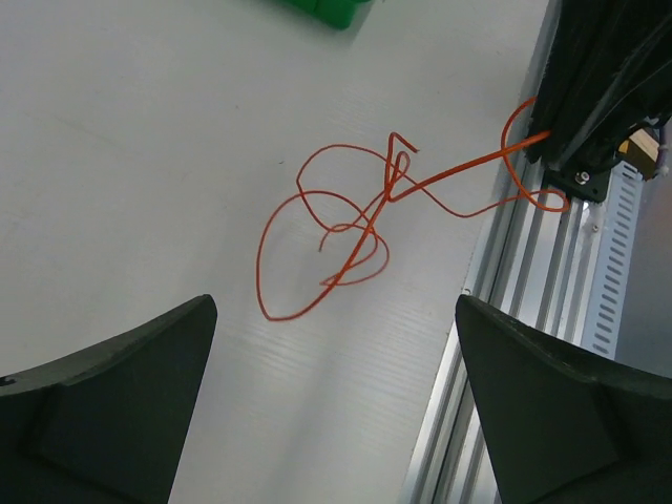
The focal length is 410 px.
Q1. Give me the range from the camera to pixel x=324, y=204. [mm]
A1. About 375 mm from the camera.

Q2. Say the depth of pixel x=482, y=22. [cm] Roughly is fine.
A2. Around 47 cm.

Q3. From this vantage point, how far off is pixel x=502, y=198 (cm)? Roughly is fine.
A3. I'd say 42 cm.

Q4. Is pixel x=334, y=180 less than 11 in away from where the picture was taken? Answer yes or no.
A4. no

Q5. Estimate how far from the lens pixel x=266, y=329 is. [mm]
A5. Estimated at 336 mm.

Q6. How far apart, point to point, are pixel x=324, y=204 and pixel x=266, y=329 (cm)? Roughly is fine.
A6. It's about 12 cm.

